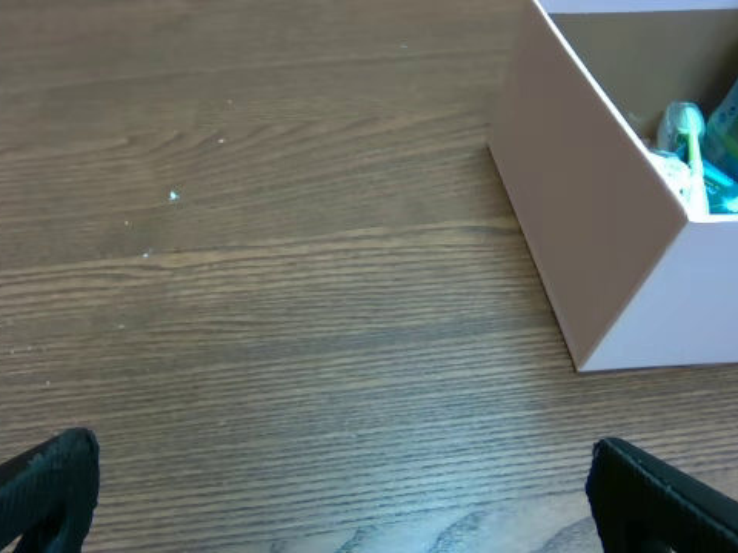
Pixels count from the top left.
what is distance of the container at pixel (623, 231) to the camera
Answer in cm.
20.4 cm
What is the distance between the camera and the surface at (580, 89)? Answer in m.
0.230 m
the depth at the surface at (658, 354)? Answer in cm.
23.8 cm
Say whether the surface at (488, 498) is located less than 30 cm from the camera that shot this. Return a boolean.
True
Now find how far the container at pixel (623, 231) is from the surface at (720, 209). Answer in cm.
14.1 cm
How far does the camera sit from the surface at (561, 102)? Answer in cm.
24.8 cm
